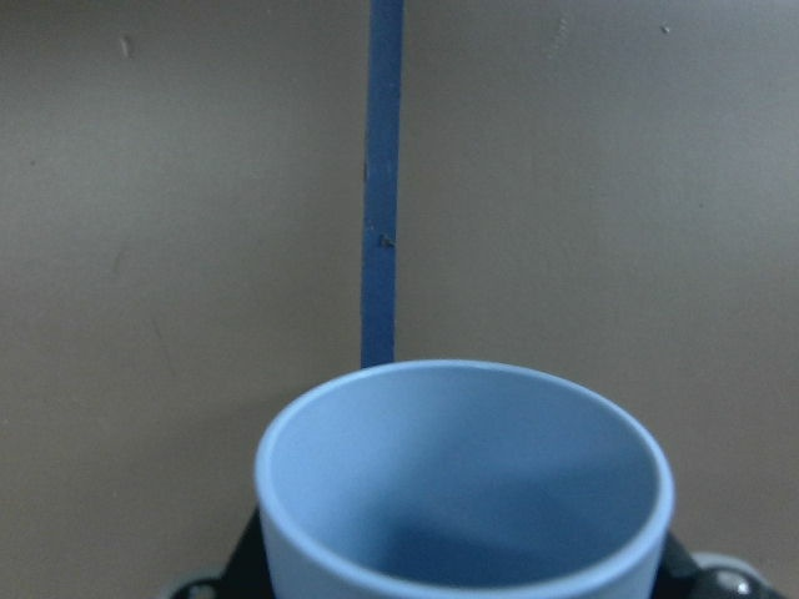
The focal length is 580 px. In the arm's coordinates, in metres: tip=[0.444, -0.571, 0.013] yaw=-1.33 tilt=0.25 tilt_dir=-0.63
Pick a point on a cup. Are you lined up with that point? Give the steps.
Cup: at (428, 479)
Spot straight below the gripper: (445, 510)
Offset right in the picture ~ -0.007 m
Offset up in the picture ~ 0.011 m
Picture right, in the arm's axes = (cos(yaw), sin(yaw)) = (cos(-1.33), sin(-1.33)) = (0.238, -0.971)
Picture up, in the arm's axes = (-sin(yaw), cos(yaw)) = (0.971, 0.238)
Move = offset right * picture right + offset up * picture up = -0.007 * (0.238, -0.971) + 0.011 * (0.971, 0.238) = (0.009, 0.009) m
New position = tip + move = (0.444, -0.571) + (0.009, 0.009) = (0.453, -0.562) m
Distance to move = sqrt(0.009**2 + 0.009**2) = 0.013 m
Lined up (within 0.02 m)? 0.013 < 0.02, so yes
